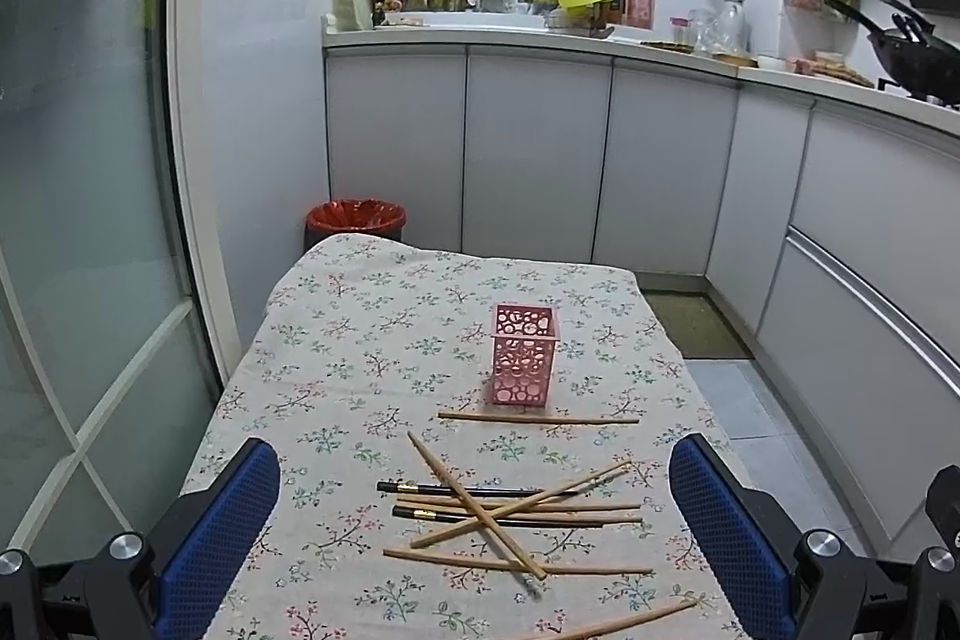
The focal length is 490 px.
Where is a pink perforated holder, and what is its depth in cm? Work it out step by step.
Pixel: (522, 365)
Edge pixels: (518, 408), (528, 305)
Span in pixels = √((528 − 518)² + (408 − 305)²) = 103 px
Physical span ≈ 12.4 cm
Distance from the camera = focal length × physical span / span in pixels = 490 × 12.4 / 103 = 59.0 cm
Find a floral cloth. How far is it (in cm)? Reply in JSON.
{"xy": [343, 355], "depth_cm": 64.1}
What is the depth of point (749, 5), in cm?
138.4
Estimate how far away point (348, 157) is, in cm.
131.3
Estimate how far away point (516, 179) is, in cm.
134.3
